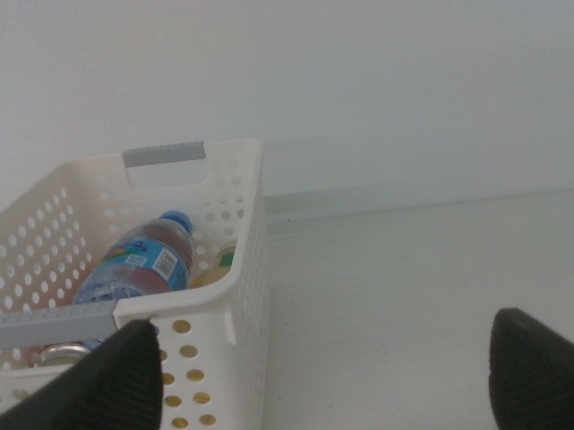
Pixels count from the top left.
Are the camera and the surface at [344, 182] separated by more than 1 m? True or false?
False
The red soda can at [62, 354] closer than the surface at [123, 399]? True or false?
False
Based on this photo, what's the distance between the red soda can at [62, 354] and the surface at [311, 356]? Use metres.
I'd say 0.209 m.
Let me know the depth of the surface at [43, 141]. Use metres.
Around 0.622 m.
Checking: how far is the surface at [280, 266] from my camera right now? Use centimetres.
55.4 cm or so.
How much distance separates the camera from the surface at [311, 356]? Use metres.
0.418 m or so.
